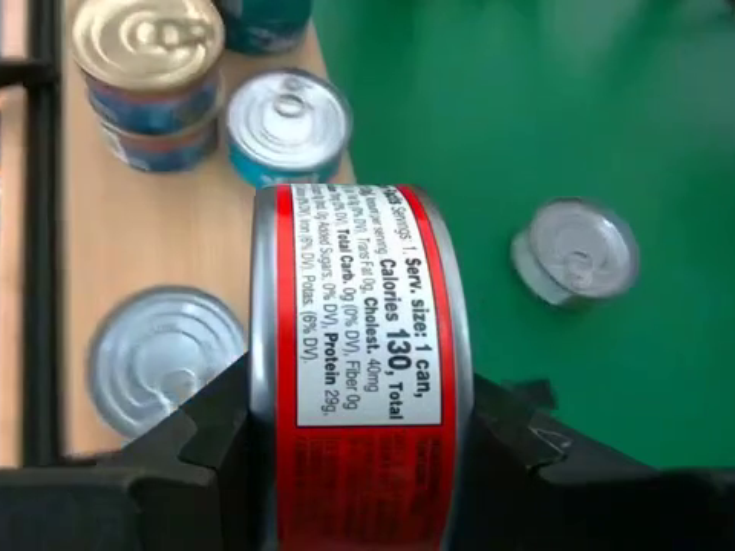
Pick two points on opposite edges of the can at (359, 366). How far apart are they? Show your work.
True span ~ 3.5 cm
Edge pixels: (250, 366), (470, 366)
Span in the image = 470 - 250 = 220 px
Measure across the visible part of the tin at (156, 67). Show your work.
True span ~ 7.2 cm
Edge pixels: (81, 67), (218, 67)
Span in the image = 218 - 81 = 137 px
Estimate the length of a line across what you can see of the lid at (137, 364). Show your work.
True span ~ 7.3 cm
Edge pixels: (93, 401), (218, 300)
Span in the image = sqrt((218 - 93)**2 + (401 - 300)**2) = 161 px
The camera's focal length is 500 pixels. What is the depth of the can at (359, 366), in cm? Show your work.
Depth = focal length * true span / span in the image = 500 * 3.5 / 220 = 8.0 cm
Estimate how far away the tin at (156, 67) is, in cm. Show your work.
Depth = focal length * true span / span in the image = 500 * 7.2 / 137 = 26.3 cm
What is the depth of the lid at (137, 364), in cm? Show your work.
Depth = focal length * true span / span in the image = 500 * 7.3 / 161 = 22.7 cm
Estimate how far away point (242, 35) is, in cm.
36.9
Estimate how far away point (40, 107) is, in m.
0.37
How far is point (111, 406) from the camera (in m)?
0.22
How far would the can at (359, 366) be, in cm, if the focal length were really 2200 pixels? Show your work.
Depth = focal length * true span / span in the image = 2200 * 3.5 / 220 = 35.0 cm
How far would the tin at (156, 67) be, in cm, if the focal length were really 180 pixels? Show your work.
Depth = focal length * true span / span in the image = 180 * 7.2 / 137 = 9.5 cm
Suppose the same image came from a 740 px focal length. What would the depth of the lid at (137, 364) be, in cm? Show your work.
Depth = focal length * true span / span in the image = 740 * 7.3 / 161 = 33.6 cm
